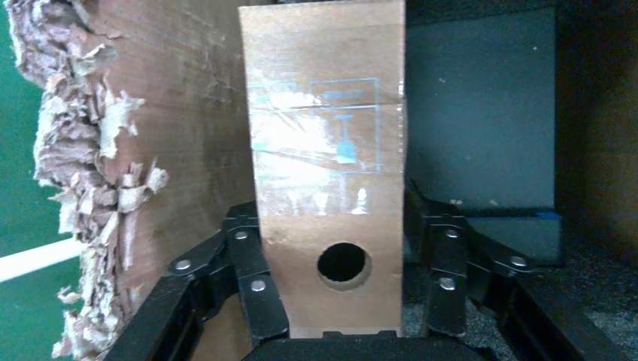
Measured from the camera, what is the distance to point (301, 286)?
0.13 m

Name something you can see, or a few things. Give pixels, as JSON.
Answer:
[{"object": "box", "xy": [323, 189]}, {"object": "dark foam block", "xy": [481, 105]}, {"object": "torn carton wall", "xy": [129, 150]}]

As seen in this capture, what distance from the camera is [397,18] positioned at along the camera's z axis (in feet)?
0.35
